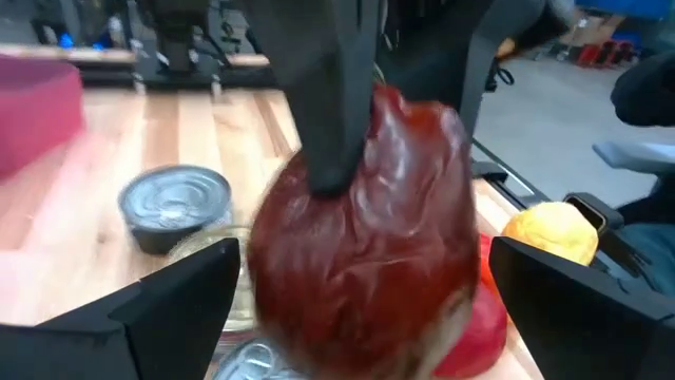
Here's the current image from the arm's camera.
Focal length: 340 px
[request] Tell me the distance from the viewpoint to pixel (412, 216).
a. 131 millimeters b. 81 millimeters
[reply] b. 81 millimeters
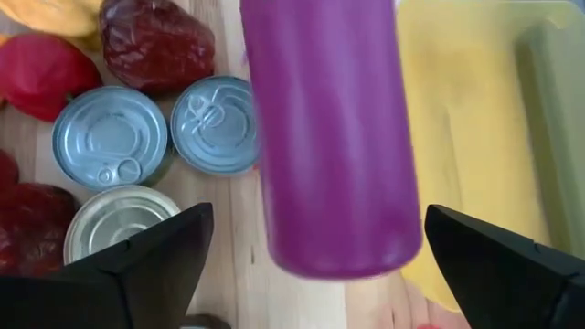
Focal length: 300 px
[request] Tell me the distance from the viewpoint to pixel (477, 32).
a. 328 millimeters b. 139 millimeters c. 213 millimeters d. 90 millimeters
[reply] a. 328 millimeters
